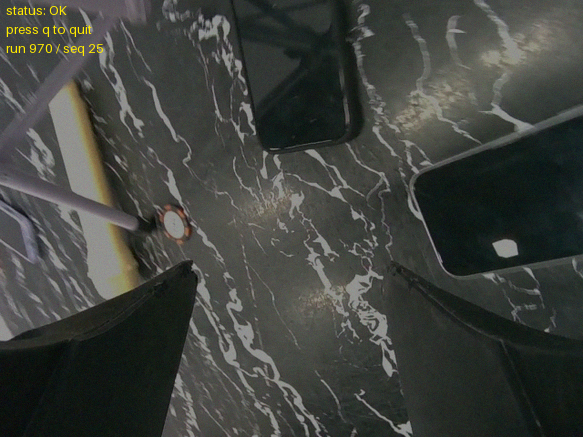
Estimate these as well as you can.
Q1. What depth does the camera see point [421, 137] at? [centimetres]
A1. 21.0 centimeters.

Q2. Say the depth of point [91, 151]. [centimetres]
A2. 37.1 centimeters.

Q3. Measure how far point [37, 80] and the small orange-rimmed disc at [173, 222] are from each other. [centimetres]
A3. 25.2 centimeters.

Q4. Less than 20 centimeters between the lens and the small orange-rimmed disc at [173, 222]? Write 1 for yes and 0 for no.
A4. 0

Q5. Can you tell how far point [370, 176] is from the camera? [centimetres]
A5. 23.4 centimeters.

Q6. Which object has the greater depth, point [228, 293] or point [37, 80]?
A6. Point [37, 80].

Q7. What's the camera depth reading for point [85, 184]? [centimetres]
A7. 36.8 centimeters.

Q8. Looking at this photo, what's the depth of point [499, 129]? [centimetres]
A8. 18.8 centimeters.

